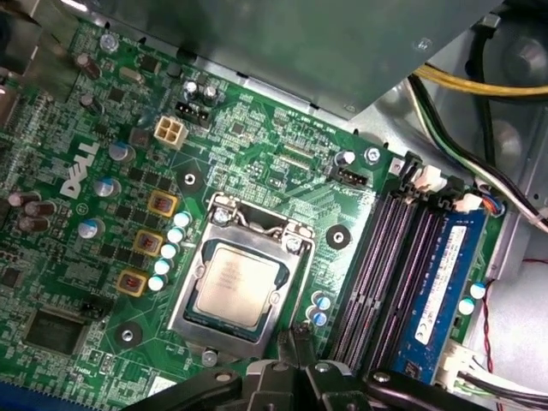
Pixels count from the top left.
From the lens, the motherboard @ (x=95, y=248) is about 15 cm away.
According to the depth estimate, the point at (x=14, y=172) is 15 cm from the camera.
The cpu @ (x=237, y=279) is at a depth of 15 cm.
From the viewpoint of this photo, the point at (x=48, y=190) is 15 cm away.
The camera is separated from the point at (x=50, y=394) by 15 cm.
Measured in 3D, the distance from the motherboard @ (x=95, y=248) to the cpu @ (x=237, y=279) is 6 cm.
